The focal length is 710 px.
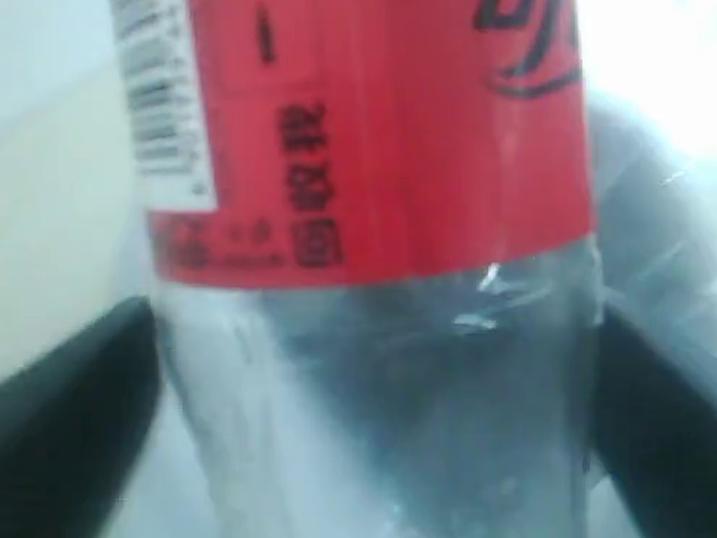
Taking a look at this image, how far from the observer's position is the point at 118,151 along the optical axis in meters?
0.551

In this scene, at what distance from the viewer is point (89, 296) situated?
1.623 feet

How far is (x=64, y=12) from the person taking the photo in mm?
491

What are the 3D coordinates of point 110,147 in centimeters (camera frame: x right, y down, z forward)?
(-19.2, -9.4, 55.1)

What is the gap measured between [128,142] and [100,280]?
0.119 meters

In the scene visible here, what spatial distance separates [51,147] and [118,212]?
2.95 inches

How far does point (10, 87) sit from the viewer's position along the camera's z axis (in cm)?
50.9

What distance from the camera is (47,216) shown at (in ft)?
1.684

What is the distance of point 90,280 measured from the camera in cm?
50.0

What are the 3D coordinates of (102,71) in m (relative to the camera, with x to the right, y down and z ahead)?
(-0.209, -0.161, 0.576)

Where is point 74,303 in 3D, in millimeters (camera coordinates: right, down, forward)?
(-191, 23, 490)

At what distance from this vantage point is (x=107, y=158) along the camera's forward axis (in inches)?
21.49

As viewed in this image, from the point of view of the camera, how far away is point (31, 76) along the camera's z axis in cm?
51.6

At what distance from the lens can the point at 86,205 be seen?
1.721 feet
